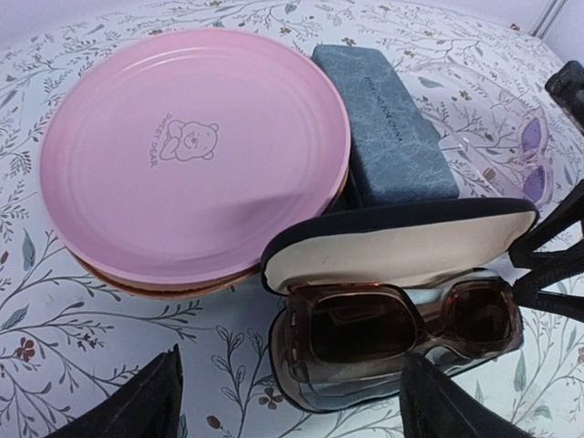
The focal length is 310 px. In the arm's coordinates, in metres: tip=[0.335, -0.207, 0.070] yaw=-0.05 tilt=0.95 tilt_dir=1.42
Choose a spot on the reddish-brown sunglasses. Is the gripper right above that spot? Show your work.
Reddish-brown sunglasses: pixel (401, 329)
Going straight down, the gripper lands at: (282, 371)
Offset right in the picture ≈ 0.053 m
Offset up in the picture ≈ 0.016 m
Picture right, in the arm's axes = (cos(yaw), sin(yaw)) = (cos(-0.05), sin(-0.05)) = (0.999, -0.050)
Picture up, in the arm's axes = (-sin(yaw), cos(yaw)) = (0.050, 0.999)
Move = offset right * picture right + offset up * picture up = 0.053 * (0.999, -0.050) + 0.016 * (0.050, 0.999) = (0.054, 0.013) m
Target = tip + move = (0.335, -0.207) + (0.054, 0.013) = (0.389, -0.194) m
Length of the move = sqrt(0.054^2 + 0.013^2) = 0.056 m
Lined up (within 0.02 m)? 0.056 >= 0.02, so no
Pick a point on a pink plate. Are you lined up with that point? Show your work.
Pink plate: pixel (192, 147)
Going straight down, the gripper lands at: (282, 371)
Offset right in the picture ≈ -0.057 m
Offset up in the picture ≈ 0.129 m
Picture right, in the arm's axes = (cos(yaw), sin(yaw)) = (cos(-0.05), sin(-0.05)) = (0.999, -0.050)
Picture up, in the arm's axes = (-sin(yaw), cos(yaw)) = (0.050, 0.999)
Move = offset right * picture right + offset up * picture up = -0.057 * (0.999, -0.050) + 0.129 * (0.050, 0.999) = (-0.050, 0.132) m
Target = tip + move = (0.335, -0.207) + (-0.050, 0.132) = (0.285, -0.075) m
Length of the move = sqrt((-0.050)^2 + 0.132^2) = 0.141 m
Lined up (within 0.02 m)? 0.141 >= 0.02, so no
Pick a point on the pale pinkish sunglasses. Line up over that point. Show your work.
Pale pinkish sunglasses: pixel (525, 137)
Going straight down, the gripper lands at: (282, 371)
Offset right in the picture ≈ 0.259 m
Offset up in the picture ≈ 0.197 m
Picture right, in the arm's axes = (cos(yaw), sin(yaw)) = (cos(-0.05), sin(-0.05)) = (0.999, -0.050)
Picture up, in the arm's axes = (-sin(yaw), cos(yaw)) = (0.050, 0.999)
Move = offset right * picture right + offset up * picture up = 0.259 * (0.999, -0.050) + 0.197 * (0.050, 0.999) = (0.269, 0.184) m
Target = tip + move = (0.335, -0.207) + (0.269, 0.184) = (0.604, -0.023) m
Length of the move = sqrt(0.269^2 + 0.184^2) = 0.326 m
Lined up before the move (within 0.02 m)? 0.326 >= 0.02, so no
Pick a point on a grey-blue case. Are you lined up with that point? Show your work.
Grey-blue case: pixel (388, 128)
Going straight down, the gripper lands at: (282, 371)
Offset right in the picture ≈ 0.070 m
Offset up in the picture ≈ 0.145 m
Picture right, in the arm's axes = (cos(yaw), sin(yaw)) = (cos(-0.05), sin(-0.05)) = (0.999, -0.050)
Picture up, in the arm's axes = (-sin(yaw), cos(yaw)) = (0.050, 0.999)
Move = offset right * picture right + offset up * picture up = 0.070 * (0.999, -0.050) + 0.145 * (0.050, 0.999) = (0.077, 0.141) m
Target = tip + move = (0.335, -0.207) + (0.077, 0.141) = (0.412, -0.066) m
Length of the move = sqrt(0.077^2 + 0.141^2) = 0.161 m
Lined up (within 0.02 m)? 0.161 >= 0.02, so no
